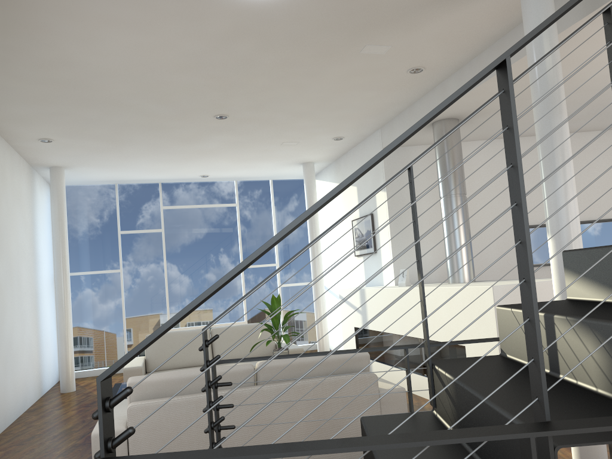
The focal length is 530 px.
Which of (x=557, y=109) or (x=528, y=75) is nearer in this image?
(x=557, y=109)

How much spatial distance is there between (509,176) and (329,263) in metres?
6.06

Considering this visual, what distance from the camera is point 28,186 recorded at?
17.8 ft

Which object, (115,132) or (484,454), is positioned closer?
(484,454)

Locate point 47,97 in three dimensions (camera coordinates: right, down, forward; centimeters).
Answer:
(-183, -103, 374)

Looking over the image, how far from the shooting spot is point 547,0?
256cm

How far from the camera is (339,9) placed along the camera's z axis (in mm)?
2857

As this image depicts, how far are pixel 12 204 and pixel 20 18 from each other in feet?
8.27

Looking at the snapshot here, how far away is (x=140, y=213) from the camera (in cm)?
693

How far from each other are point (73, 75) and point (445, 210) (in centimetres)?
293

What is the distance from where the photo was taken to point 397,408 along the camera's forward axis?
2.85m

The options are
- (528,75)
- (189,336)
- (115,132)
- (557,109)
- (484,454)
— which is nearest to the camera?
(484,454)

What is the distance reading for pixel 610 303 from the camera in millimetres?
1526

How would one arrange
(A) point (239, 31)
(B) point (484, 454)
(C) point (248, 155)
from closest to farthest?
(B) point (484, 454) → (A) point (239, 31) → (C) point (248, 155)

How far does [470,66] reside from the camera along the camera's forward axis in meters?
3.72

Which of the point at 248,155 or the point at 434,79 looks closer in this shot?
the point at 434,79

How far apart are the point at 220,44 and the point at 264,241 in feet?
14.3

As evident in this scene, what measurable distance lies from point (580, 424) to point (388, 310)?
149 inches

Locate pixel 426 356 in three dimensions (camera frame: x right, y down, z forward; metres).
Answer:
(0.40, 0.38, 1.77)

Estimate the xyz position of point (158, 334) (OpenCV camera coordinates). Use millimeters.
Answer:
(-246, 153, 885)

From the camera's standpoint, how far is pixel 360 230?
5838mm

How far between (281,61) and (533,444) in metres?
3.09

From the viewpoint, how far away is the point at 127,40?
3012 millimetres
